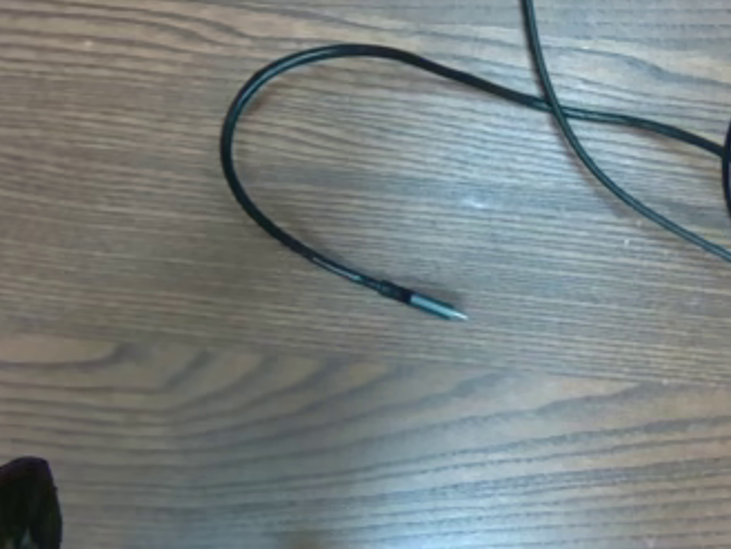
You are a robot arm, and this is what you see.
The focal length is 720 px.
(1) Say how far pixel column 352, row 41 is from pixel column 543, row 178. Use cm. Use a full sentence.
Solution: The real-world distance between pixel column 352, row 41 and pixel column 543, row 178 is approximately 11.1 centimeters.
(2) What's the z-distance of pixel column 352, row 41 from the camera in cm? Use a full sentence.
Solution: The distance from the camera to pixel column 352, row 41 is 33.7 centimeters.
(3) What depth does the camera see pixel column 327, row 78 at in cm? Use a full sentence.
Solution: The camera sees pixel column 327, row 78 at a depth of 33.9 centimeters.
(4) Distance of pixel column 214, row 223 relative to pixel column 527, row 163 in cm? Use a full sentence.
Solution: Going straight from pixel column 527, row 163 to pixel column 214, row 223 covers 15.2 centimeters.
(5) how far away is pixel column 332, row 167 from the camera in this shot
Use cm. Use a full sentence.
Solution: The camera sees pixel column 332, row 167 at a depth of 34.4 centimeters.
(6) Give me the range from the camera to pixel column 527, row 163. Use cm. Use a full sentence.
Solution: In camera coordinates, pixel column 527, row 163 has a depth of 34.0 centimeters.
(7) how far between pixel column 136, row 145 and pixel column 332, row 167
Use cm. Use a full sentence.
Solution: The segment joining pixel column 136, row 145 and pixel column 332, row 167 has a length of 9.2 centimeters.
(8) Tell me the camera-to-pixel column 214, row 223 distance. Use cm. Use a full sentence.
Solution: From the viewpoint of this photo, pixel column 214, row 223 is 34.9 centimeters away.
